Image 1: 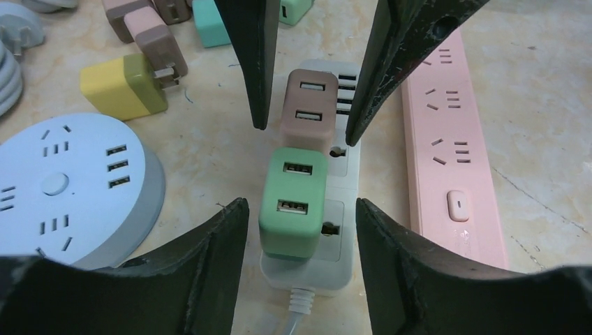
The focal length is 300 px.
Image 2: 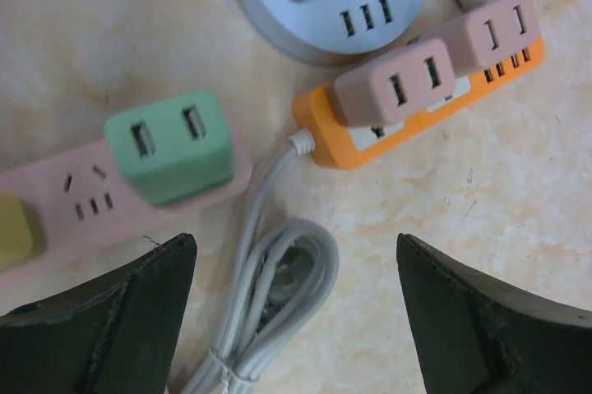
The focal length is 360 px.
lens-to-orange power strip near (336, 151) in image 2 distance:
19.0 centimetres
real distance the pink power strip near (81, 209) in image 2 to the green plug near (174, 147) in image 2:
6.5 centimetres
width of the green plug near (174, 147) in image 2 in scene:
4.0 centimetres
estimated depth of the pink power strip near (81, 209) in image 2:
15.5 centimetres
